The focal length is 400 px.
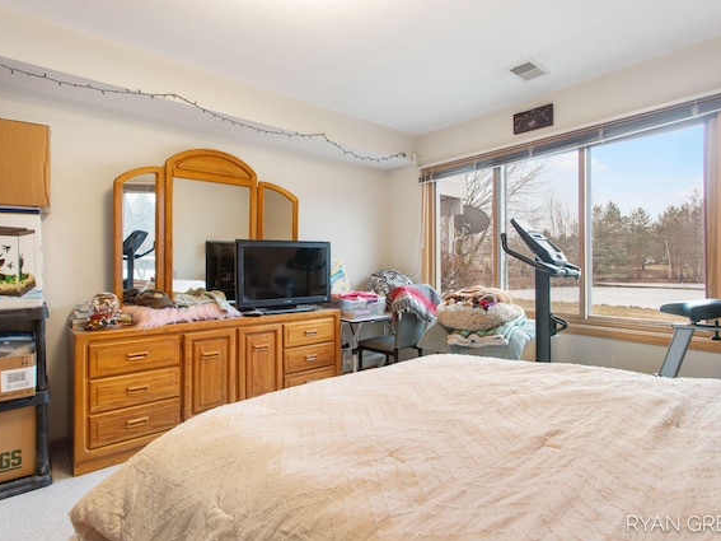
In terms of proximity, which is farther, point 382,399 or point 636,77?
point 636,77

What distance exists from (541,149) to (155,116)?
2899 millimetres

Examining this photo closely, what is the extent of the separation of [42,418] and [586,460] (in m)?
2.54

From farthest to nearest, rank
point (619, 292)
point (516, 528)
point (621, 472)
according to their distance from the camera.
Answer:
1. point (619, 292)
2. point (621, 472)
3. point (516, 528)

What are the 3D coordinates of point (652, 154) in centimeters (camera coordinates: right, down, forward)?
(198, -78, 276)

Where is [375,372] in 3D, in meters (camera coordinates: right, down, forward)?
(0.06, 0.40, 1.58)

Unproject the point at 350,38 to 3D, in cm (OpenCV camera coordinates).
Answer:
(-6, -138, 241)

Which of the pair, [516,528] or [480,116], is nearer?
[516,528]

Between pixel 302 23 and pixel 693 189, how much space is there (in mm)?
2616

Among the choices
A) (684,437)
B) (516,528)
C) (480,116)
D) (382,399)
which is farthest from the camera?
(480,116)

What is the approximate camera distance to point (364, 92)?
315 cm

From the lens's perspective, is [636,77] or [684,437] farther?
[636,77]

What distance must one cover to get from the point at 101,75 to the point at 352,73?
157 centimetres

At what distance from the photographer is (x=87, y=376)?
2.18m

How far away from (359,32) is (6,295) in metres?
2.37

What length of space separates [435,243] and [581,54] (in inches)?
76.6

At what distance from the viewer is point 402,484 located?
0.77 m

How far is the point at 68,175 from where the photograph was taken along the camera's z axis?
2563 mm

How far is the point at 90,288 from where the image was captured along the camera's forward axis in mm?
2665

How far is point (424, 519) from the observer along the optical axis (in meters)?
0.67

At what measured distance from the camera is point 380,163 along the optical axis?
419 centimetres

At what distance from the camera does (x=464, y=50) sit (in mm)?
2547

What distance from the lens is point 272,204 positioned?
346 cm
